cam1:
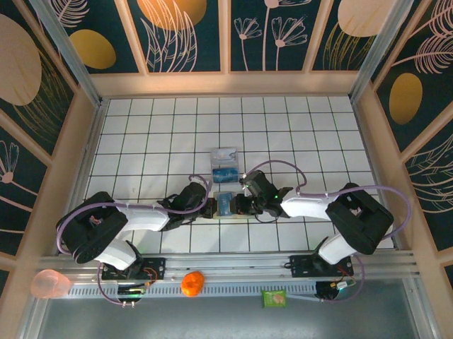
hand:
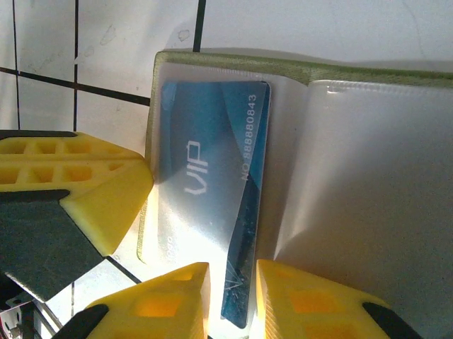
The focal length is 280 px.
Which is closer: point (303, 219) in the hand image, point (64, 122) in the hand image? point (303, 219) in the hand image
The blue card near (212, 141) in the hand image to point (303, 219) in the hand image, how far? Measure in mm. ~40 mm
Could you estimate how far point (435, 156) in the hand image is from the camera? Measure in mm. ~67 mm
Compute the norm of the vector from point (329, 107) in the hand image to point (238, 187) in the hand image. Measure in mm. ~38 mm
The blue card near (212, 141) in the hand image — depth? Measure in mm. ~99 mm
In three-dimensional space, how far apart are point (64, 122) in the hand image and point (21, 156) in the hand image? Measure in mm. ~88 mm
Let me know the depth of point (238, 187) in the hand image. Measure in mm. ~95 mm
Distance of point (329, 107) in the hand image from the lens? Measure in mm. ~81 mm
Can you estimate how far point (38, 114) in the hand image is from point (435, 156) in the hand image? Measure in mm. ~246 mm
